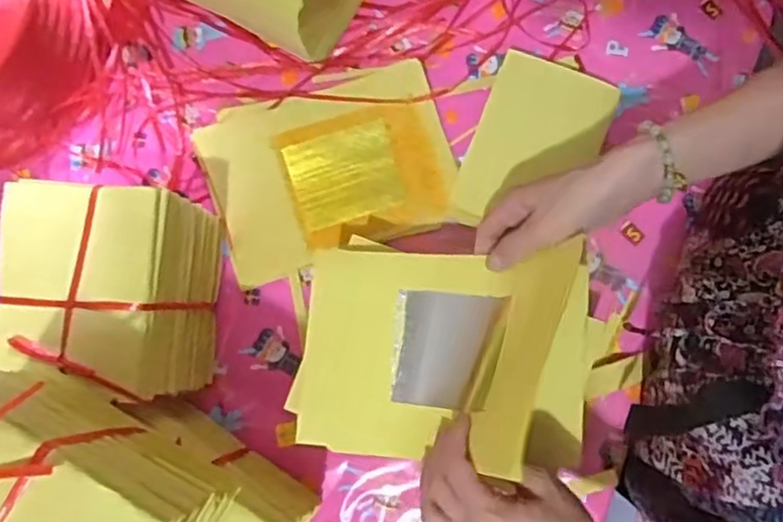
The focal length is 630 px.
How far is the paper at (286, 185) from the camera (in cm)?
62.1
